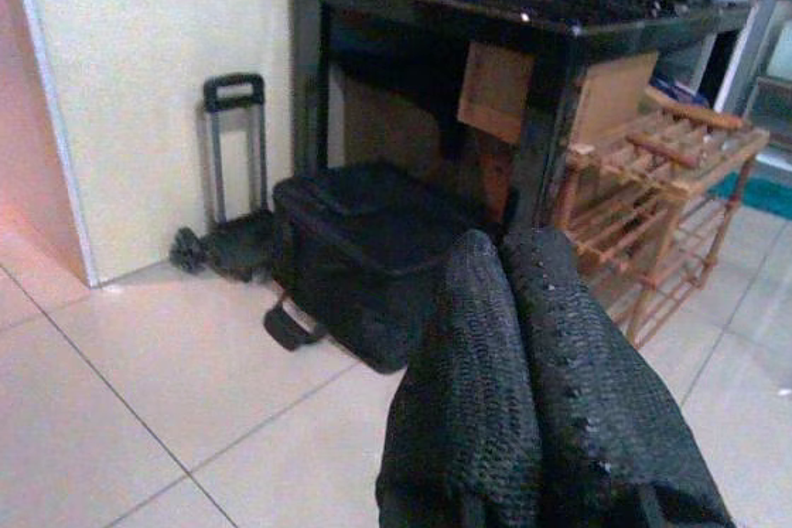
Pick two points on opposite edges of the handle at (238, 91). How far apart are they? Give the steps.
True span: about 13.2 cm
Edge pixels: (204, 97), (263, 87)
Span in pixels = sqrt((263 - 204)^2 + (97 - 87)^2) = 60 px
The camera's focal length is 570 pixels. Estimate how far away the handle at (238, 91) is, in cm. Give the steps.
Distance from the camera = focal length * true span / span in pixels = 570 * 13.2 / 60 = 125.4 cm
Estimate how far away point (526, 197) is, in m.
1.082
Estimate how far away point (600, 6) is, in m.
1.165
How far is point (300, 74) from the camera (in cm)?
134.4
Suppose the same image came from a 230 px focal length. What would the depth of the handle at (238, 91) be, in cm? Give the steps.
Distance from the camera = focal length * true span / span in pixels = 230 * 13.2 / 60 = 50.6 cm
